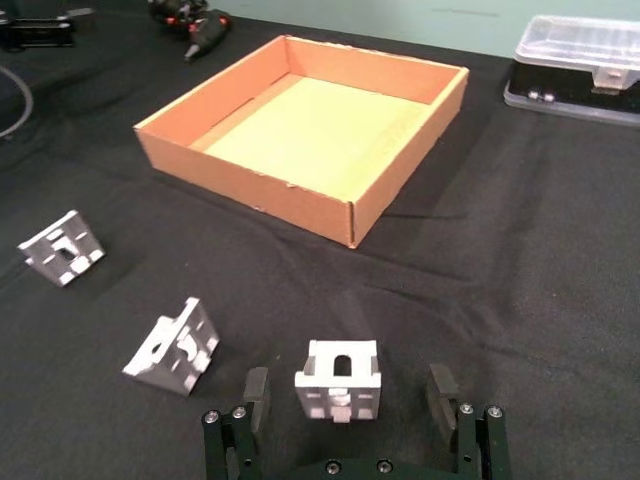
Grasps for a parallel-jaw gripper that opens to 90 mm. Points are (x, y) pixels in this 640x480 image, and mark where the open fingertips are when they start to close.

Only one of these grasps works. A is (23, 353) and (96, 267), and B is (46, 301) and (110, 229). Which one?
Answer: B

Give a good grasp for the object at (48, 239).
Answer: [[26, 299], [118, 229]]

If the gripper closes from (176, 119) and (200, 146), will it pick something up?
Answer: No

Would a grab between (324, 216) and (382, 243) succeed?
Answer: No

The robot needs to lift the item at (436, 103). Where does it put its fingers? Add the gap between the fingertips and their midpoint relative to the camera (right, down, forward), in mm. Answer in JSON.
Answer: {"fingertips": [[370, 169], [407, 219]], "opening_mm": 59, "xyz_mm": [49, -34, 283]}

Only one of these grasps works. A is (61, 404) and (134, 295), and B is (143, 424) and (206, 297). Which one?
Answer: B

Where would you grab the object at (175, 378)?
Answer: [[136, 340], [220, 367]]

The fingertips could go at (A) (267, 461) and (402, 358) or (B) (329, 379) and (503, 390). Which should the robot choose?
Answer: A

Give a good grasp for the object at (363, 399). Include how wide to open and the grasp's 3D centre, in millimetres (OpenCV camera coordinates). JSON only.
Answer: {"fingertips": [[254, 395], [429, 417]], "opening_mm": 80, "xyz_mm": [9, 75, 179]}

